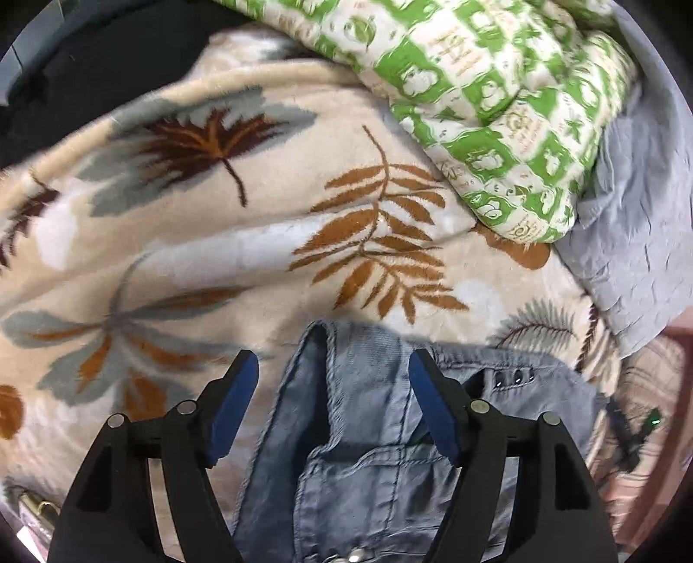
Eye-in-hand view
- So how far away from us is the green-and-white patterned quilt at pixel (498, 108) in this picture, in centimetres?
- 12.3 centimetres
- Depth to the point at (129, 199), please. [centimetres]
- 12.5 centimetres
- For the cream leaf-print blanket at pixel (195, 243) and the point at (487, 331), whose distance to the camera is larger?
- the point at (487, 331)
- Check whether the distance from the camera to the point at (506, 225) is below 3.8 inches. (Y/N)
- N
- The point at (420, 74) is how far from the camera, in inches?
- 4.8 inches
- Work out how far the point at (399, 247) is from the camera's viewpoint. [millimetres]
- 171 millimetres
